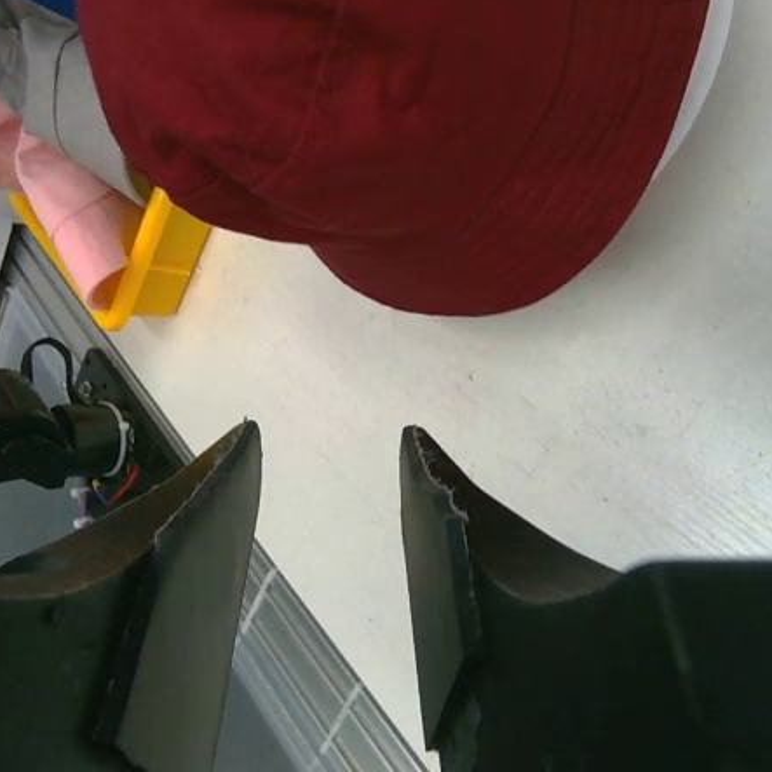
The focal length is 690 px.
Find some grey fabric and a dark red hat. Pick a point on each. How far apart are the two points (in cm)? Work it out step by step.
Grey fabric: pixel (27, 49), depth ≈ 46.1 cm
Dark red hat: pixel (445, 110), depth ≈ 19.9 cm
Gap in the image plane ≈ 28.8 cm
Depth gap = 46.1 - 19.9 = 26.2 cm
Straight-line distance = sqrt(gap in the image plane^2 + depth gap^2) = sqrt(28.8^2 + 26.2^2) = 38.9 cm
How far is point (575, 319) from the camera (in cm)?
34.2
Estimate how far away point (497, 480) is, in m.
0.37
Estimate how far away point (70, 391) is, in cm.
62.8
